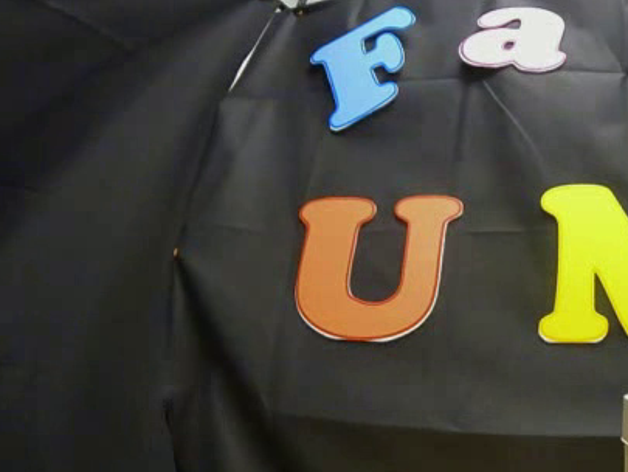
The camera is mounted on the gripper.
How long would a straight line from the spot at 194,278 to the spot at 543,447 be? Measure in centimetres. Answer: 68.4cm
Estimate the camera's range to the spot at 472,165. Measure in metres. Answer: 0.819m
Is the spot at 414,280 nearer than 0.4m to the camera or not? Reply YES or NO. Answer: NO
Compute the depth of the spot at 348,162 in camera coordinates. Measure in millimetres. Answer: 925mm
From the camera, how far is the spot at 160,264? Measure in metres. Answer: 0.915m
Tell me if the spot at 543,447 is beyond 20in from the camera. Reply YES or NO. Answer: YES
